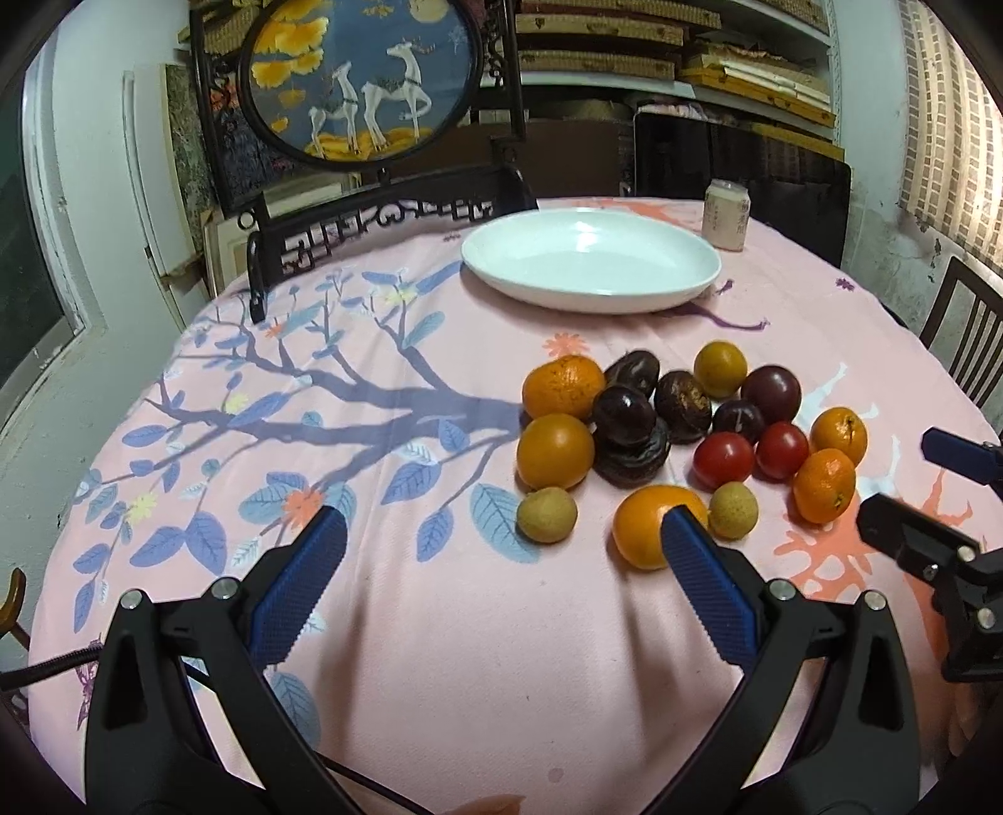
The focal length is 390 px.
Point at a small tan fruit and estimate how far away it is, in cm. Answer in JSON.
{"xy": [548, 513], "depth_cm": 15.6}
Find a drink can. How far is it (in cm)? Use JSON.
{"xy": [726, 205], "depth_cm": 39.4}
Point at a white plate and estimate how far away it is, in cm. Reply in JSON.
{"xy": [590, 261], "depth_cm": 38.3}
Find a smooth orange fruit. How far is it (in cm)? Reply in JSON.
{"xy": [639, 516], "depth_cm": 14.0}
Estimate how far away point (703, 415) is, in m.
0.191
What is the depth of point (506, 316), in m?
0.308
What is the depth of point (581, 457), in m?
0.172
